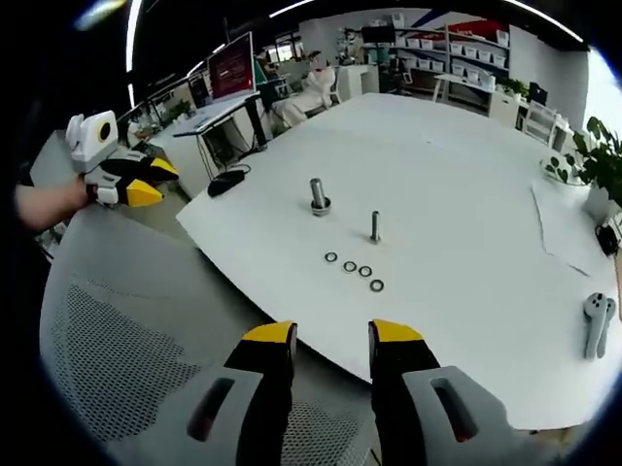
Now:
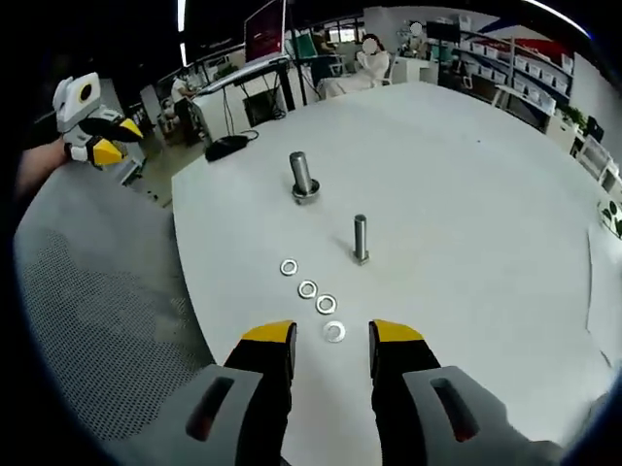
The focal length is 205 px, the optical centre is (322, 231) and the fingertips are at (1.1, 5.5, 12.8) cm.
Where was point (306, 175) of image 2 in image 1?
[321, 194]
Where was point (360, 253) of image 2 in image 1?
[375, 238]
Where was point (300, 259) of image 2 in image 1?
[337, 250]
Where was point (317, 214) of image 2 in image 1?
[334, 220]
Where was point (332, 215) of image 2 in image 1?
[345, 218]
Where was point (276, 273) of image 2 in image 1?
[323, 262]
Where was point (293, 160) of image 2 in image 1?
[313, 185]
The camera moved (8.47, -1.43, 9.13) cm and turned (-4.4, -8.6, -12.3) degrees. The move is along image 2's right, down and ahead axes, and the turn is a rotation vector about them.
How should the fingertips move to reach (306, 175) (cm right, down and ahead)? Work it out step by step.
In image 1: (321, 194)
Lens distortion: small
Without the rotation = (321, 194) rotated by (4.4, 8.6, 12.3) degrees = (362, 181)
Disparity in x = 362 − 306 = 56 px
Pixels from centre = 362 − 322 = 40 px
Depth = (focal length × move right − pixels from centre × move ahead) ÷ disparity = (205 × 8.47 − 40 × 9.13) ÷ 56 = (1736.35 − 365.2) ÷ 56 = 1371.15 ÷ 56 = 24.5 cm
Right of the camera ≈ -2.0 cm
Down from the camera ≈ -7.0 cm
From the fingertips = (right, down, depth) − fingertips = (-2.0, -7.0, 24.5) − (1.1, 5.5, 12.8) = (-3.1, -12.5, 11.7) cm
Between the fingers? no
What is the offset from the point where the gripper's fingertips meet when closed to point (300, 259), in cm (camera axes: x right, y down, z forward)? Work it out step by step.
In image 1: (337, 250)
Lens distortion: small
Without the rotation = (337, 250) rotated by (4.4, 8.6, 12.3) degrees = (365, 241)
Disparity in x = 365 − 300 = 65 px
Pixels from centre = 365 − 322 = 43 px
Depth = (focal length × move right − pixels from centre × move ahead) ÷ disparity = (205 × 8.47 − 43 × 9.13) ÷ 65 = (1736.35 − 392.59) ÷ 65 = 1343.76 ÷ 65 = 20.7 cm
Right of the camera = (x − centre x) × depth ÷ focal length = (300 − 322) × 20.7 ÷ 205 = -2.2 cm
Down from the camera = (y − centre y) × depth ÷ focal length = (259 − 231) × 20.7 ÷ 205 = 2.8 cm
From the fingertips = (right, down, depth) − fingertips = (-2.2, 2.8, 20.7) − (1.1, 5.5, 12.8) = (-3.3, -2.7, 7.9) cm
Between the fingers? no
